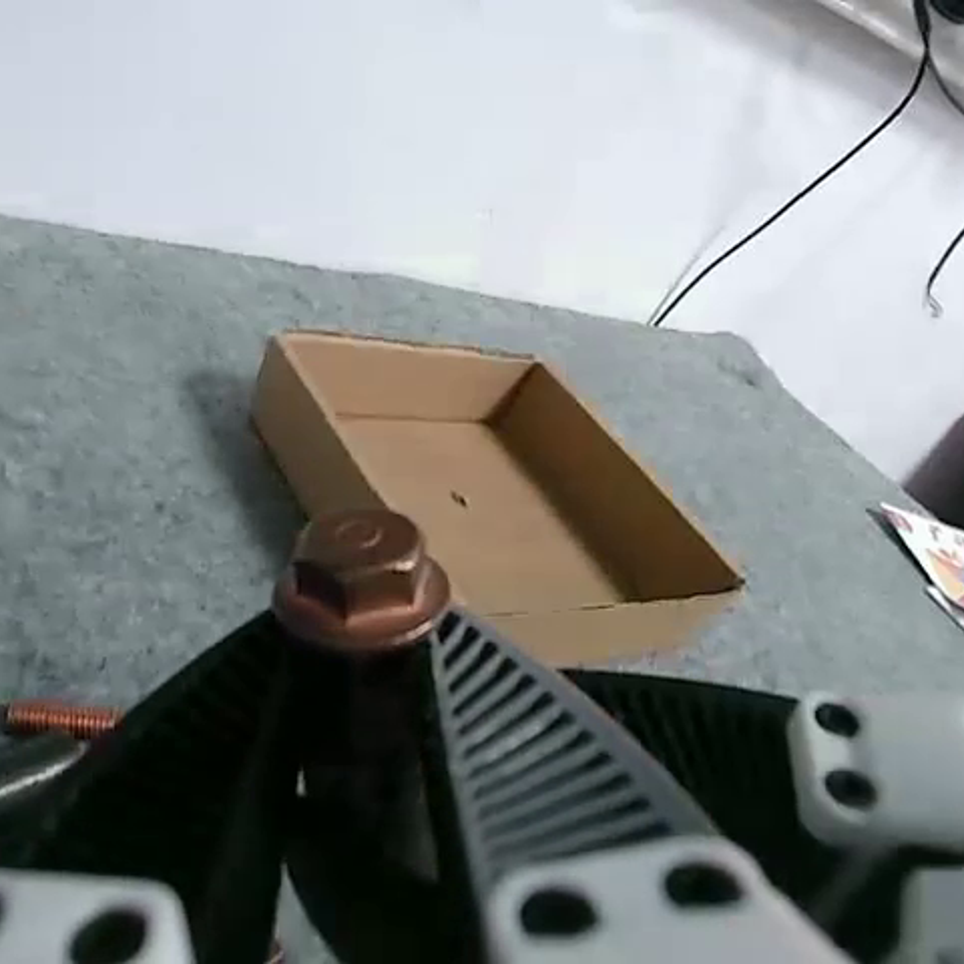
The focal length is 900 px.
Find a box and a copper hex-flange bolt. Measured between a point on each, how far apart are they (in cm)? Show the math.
Box: at (559, 541), depth: about 40.2 cm
Copper hex-flange bolt: at (358, 587), depth: about 10.8 cm
Offset in the image plane: about 8.3 cm
Depth offset = 40.2 - 10.8 = 29.4 cm
Distance = sqrt(offset in the image plane^2 + depth offset^2) = sqrt(8.3^2 + 29.4^2) = 30.5 cm
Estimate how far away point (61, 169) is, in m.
0.439
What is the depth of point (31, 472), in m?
0.304
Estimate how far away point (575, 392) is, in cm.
43.4
